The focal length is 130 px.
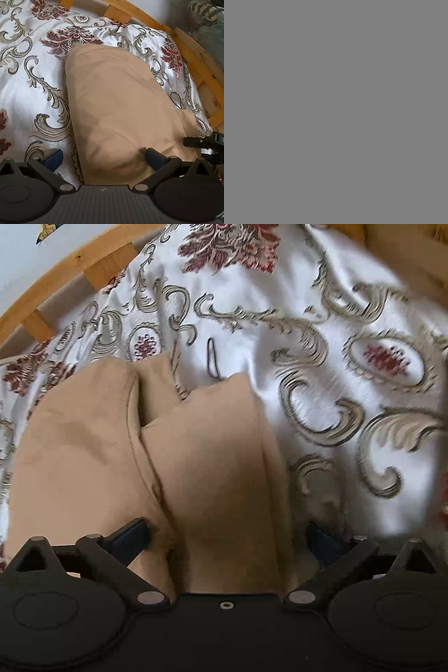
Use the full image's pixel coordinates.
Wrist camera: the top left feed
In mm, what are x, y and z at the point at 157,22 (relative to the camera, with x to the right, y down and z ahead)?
(269, -518, 568)

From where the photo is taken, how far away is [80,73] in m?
0.18

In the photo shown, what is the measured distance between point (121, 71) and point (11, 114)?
0.18 metres

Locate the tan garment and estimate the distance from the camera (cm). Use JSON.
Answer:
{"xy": [116, 103], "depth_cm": 16.3}

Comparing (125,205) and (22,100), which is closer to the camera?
(125,205)

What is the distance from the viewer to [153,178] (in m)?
0.07

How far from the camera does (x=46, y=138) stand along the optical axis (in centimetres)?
14.9

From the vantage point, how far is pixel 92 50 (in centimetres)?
22.0

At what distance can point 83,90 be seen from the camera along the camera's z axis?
16.8cm

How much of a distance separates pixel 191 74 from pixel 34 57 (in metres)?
0.61

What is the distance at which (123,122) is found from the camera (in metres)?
0.15

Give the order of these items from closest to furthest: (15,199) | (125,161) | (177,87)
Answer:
(15,199), (125,161), (177,87)

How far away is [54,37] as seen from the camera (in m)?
0.26

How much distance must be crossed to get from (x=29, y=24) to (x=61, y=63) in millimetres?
194

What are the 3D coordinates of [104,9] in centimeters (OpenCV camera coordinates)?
(-2.8, -45.0, 42.7)

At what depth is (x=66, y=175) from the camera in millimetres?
138

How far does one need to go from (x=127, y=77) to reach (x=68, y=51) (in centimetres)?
17.2

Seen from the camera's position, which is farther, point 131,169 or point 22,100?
point 22,100
